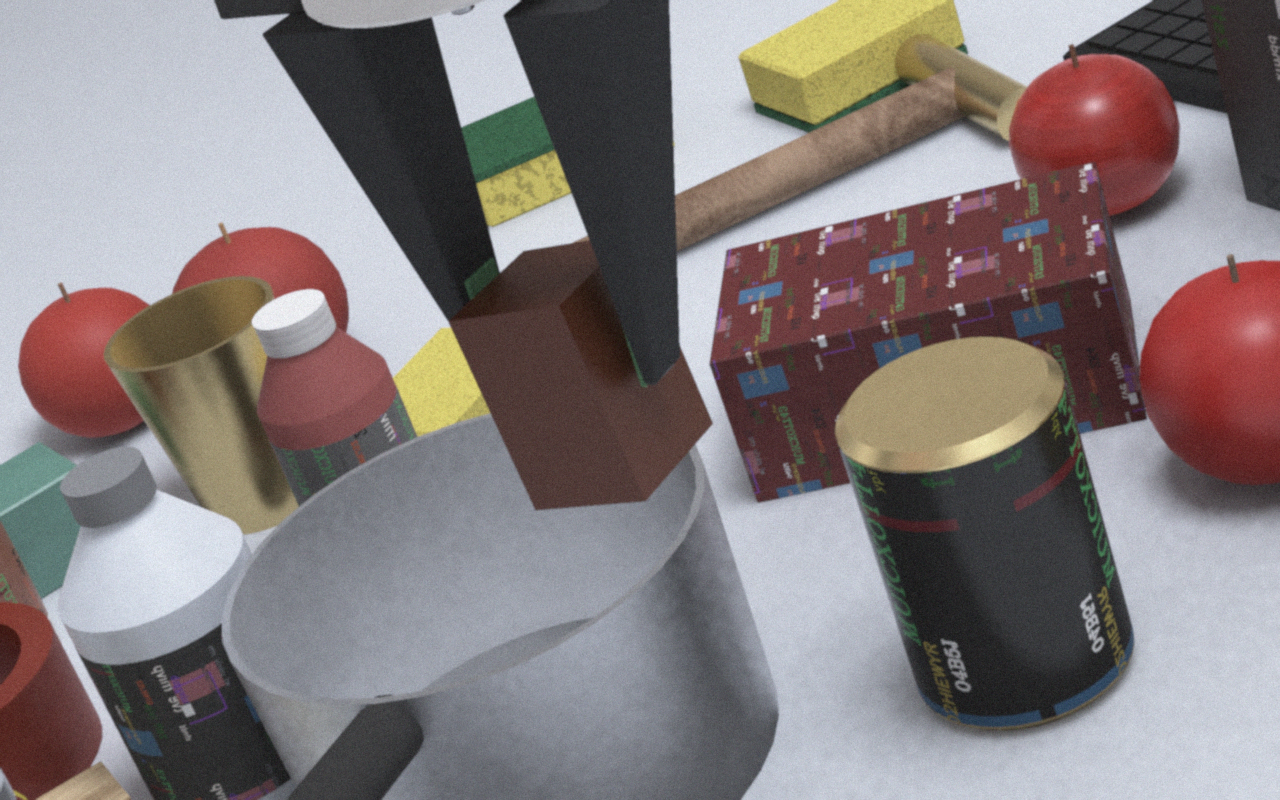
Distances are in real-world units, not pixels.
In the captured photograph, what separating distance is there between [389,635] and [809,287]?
21.2 centimetres

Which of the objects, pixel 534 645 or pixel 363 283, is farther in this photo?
pixel 363 283

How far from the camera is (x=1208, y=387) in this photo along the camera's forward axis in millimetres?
871

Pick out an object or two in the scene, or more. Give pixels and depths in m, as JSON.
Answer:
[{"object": "bottle", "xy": [163, 633], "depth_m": 0.874}, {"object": "cup", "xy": [207, 396], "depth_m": 1.072}]

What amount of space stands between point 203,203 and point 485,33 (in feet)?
0.708

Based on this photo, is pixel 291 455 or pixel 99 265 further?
pixel 99 265

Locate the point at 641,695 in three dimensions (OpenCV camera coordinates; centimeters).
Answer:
(0.0, 9.3, 80.7)

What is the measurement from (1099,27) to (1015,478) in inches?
22.14

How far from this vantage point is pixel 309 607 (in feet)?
3.002

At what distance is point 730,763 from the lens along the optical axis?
84.2cm

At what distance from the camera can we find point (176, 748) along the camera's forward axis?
2.943 ft

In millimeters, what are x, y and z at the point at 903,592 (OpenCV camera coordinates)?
(84, 61, 821)

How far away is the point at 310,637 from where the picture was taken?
91.5 centimetres

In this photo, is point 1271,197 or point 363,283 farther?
point 363,283

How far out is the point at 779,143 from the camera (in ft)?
4.249

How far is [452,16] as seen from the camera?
5.326 ft

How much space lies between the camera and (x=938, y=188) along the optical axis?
47.01 inches

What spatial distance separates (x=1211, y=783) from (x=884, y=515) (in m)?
0.128
